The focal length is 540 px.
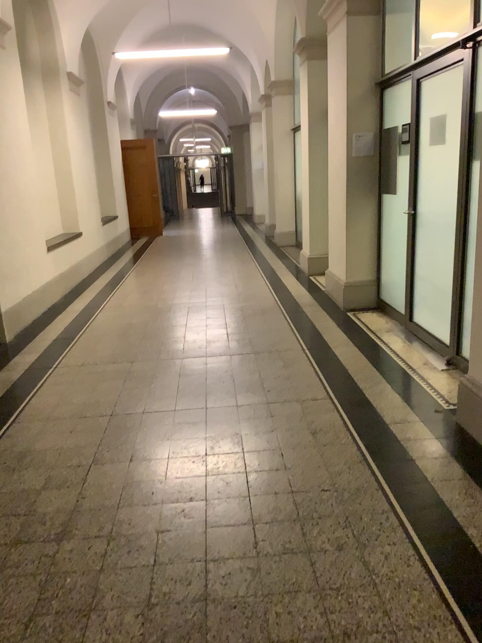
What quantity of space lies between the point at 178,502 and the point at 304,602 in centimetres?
80

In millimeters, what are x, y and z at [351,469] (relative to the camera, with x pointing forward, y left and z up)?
(2646, -541, -741)

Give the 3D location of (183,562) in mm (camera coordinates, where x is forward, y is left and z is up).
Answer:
(2070, 227, -938)

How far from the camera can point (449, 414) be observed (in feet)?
10.4

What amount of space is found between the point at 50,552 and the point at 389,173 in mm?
4196

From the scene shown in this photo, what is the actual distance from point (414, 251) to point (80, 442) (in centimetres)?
302

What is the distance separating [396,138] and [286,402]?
8.63 feet

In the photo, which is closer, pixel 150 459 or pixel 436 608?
pixel 436 608

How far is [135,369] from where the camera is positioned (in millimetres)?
4184

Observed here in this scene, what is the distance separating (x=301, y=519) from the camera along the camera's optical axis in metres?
2.29

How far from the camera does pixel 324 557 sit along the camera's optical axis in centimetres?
206

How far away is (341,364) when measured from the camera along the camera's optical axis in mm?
4086

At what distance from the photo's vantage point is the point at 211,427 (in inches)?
125

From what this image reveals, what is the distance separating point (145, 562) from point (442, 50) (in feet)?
12.1

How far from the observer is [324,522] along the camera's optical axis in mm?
2264

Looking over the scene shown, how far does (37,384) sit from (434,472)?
281 centimetres

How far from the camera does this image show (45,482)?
105 inches

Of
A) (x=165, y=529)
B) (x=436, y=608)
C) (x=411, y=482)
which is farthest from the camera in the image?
(x=411, y=482)

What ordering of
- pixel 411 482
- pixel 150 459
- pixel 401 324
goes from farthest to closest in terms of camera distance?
pixel 401 324 → pixel 150 459 → pixel 411 482

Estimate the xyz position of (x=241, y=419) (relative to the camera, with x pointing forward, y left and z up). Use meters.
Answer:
(3.25, 0.01, -0.61)

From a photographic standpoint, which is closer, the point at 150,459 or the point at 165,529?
the point at 165,529

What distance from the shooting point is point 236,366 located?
4.13 metres
